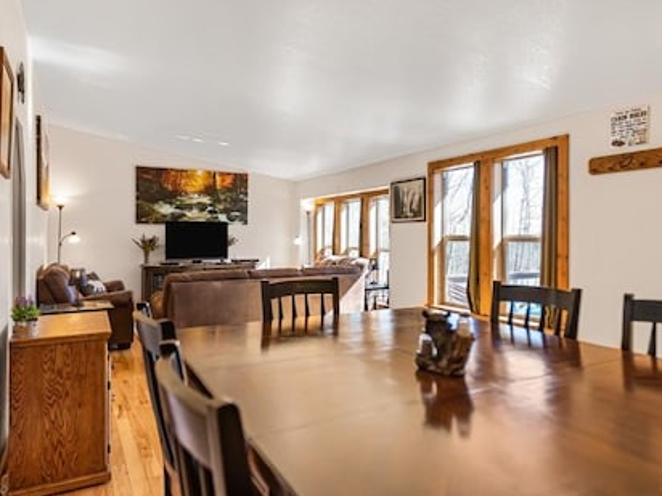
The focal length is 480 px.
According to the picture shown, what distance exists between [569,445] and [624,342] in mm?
1011

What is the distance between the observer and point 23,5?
3290mm

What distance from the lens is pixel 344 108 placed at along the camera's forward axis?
4.51 metres

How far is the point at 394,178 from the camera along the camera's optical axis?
6.21m

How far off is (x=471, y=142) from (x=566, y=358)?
3.84 m

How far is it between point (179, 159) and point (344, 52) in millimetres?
5350

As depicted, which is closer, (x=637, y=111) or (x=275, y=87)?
(x=637, y=111)

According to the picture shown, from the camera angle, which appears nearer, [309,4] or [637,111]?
[309,4]

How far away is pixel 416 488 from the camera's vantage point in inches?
29.1

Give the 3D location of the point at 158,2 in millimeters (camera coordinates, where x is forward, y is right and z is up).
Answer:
(3010, -1056, 1509)

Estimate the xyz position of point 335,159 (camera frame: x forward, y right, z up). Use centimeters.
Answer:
(681, 7, 124)

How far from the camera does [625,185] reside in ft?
11.7

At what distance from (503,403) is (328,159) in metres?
5.98

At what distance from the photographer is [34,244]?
14.9 feet

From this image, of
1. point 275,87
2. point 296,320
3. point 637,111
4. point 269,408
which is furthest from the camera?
point 275,87

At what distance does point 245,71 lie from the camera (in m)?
3.98

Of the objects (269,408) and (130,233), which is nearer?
(269,408)

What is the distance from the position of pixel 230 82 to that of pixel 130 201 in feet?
13.2

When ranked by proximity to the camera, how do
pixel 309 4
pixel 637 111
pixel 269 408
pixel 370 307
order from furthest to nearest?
pixel 370 307 → pixel 637 111 → pixel 309 4 → pixel 269 408

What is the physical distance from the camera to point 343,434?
37.5 inches

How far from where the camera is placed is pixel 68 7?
324 centimetres

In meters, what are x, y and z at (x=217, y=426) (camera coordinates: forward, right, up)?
(0.58, -0.14, -0.22)

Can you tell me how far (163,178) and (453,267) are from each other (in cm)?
492
